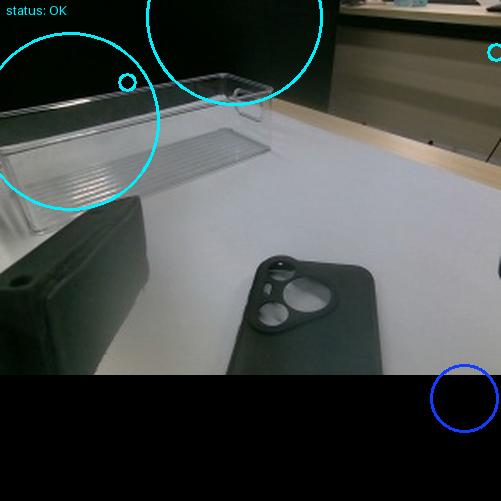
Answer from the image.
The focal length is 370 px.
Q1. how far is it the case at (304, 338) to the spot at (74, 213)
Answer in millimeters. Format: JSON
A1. {"answer_mm": 224}

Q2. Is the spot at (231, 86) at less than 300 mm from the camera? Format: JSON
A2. {"answer": false}

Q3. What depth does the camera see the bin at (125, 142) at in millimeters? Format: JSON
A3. {"answer_mm": 323}

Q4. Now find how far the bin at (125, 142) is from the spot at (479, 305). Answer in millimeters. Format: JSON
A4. {"answer_mm": 293}

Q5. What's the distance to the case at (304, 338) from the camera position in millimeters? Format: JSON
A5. {"answer_mm": 196}

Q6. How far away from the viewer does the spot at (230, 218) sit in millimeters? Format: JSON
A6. {"answer_mm": 319}

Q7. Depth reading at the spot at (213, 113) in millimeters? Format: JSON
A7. {"answer_mm": 369}

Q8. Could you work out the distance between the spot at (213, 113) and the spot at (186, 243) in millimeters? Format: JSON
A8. {"answer_mm": 141}

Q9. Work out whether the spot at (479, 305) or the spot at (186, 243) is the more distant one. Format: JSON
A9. {"answer": "spot at (186, 243)"}

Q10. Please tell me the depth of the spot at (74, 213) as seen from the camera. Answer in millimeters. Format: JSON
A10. {"answer_mm": 322}

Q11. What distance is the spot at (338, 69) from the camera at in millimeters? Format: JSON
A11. {"answer_mm": 1713}

